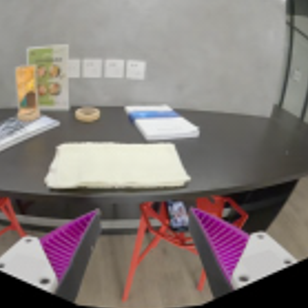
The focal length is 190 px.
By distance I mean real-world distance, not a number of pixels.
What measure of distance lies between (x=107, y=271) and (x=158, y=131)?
1.058 metres

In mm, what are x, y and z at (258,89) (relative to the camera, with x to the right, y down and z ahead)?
(669, -388, 1052)

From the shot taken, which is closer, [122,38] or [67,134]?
[67,134]

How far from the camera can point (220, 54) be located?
89.0 cm

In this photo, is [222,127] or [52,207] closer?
[222,127]

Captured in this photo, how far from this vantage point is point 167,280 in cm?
114.7

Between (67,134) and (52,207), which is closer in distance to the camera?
(67,134)

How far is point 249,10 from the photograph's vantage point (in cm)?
77.3

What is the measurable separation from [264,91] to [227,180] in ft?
2.932

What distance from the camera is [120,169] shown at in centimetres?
48.4

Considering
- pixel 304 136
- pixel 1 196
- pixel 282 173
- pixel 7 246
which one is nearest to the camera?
pixel 1 196

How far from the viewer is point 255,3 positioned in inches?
29.58

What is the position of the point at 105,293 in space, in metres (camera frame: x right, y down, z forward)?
(-0.291, 0.925, 0.982)

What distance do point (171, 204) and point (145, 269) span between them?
752 mm

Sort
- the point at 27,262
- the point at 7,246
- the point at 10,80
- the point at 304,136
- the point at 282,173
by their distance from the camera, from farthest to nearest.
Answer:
the point at 7,246, the point at 304,136, the point at 10,80, the point at 282,173, the point at 27,262

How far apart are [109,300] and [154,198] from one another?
39.77 inches

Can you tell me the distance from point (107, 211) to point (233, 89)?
1.242 metres

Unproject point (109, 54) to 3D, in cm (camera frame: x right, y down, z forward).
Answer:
(-19.7, -45.2, 78.3)

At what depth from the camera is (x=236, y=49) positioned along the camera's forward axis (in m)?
0.892

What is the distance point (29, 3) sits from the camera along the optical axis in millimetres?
540

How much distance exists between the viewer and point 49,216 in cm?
124.1

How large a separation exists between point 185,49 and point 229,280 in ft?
3.174

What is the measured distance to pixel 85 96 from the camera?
85.8 cm
